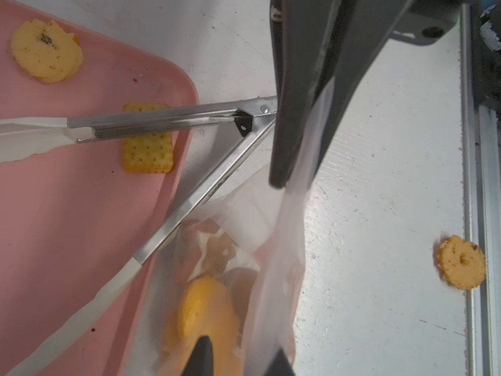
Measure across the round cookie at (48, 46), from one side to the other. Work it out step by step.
Real size ≈ 4.1 cm
Edges: (30, 76), (61, 27)
Apparent size = √((61 - 30)² + (76 - 27)²) = 58 px
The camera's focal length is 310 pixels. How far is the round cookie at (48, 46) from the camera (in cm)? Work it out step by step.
Depth = focal length × real size / apparent size = 310 × 4.1 / 58 = 21.9 cm
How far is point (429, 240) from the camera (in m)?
0.261
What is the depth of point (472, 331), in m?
0.242
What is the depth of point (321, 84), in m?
0.090
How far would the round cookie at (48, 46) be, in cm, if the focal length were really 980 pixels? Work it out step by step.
Depth = focal length × real size / apparent size = 980 × 4.1 / 58 = 69.3 cm
